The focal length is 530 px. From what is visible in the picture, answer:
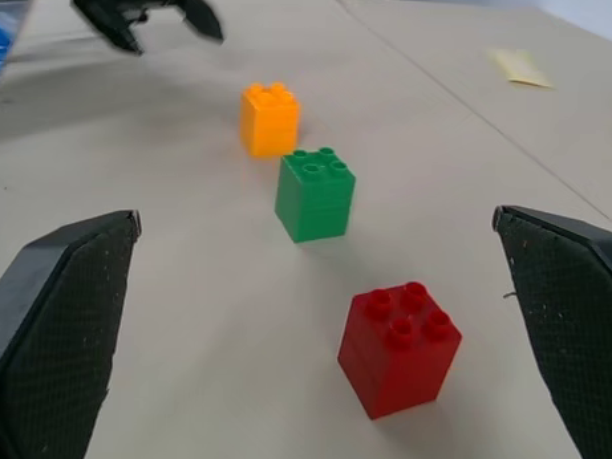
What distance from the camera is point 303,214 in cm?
28.0

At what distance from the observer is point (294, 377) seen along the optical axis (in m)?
0.217

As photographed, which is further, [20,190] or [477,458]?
[20,190]

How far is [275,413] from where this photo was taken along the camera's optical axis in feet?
0.665

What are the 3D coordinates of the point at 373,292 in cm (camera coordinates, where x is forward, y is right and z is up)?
(20.7, 2.6, -2.4)

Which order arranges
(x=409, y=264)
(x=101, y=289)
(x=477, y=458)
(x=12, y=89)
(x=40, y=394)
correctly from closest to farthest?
(x=40, y=394) < (x=101, y=289) < (x=477, y=458) < (x=409, y=264) < (x=12, y=89)

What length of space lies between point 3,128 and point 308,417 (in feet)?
0.920

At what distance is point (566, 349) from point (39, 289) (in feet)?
0.250

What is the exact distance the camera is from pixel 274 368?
0.219 metres

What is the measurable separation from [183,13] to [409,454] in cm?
37.4

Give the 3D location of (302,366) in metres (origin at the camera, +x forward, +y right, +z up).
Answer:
(0.222, -0.002, -0.057)

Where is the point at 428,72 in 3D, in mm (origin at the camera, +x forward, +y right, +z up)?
(548, 130, 168)

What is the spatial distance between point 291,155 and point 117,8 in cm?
20.7

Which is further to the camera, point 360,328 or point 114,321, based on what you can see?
point 360,328

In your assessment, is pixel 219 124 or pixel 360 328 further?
pixel 219 124

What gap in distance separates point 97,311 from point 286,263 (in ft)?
0.637

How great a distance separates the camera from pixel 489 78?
0.560 metres

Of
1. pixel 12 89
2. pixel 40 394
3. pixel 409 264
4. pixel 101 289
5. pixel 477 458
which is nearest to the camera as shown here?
pixel 40 394

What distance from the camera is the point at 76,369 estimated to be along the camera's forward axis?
0.073 m

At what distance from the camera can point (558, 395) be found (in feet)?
0.277

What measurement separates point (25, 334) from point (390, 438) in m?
0.168

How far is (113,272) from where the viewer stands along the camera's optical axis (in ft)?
0.294

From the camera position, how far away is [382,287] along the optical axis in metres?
0.270
